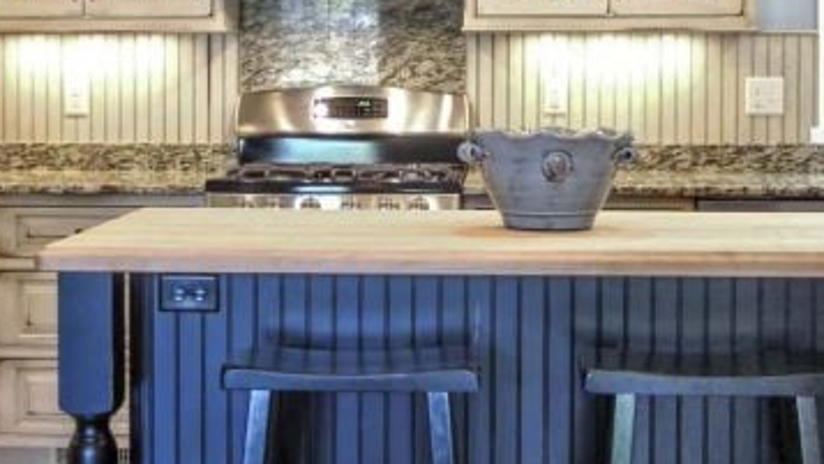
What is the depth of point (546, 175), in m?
2.586
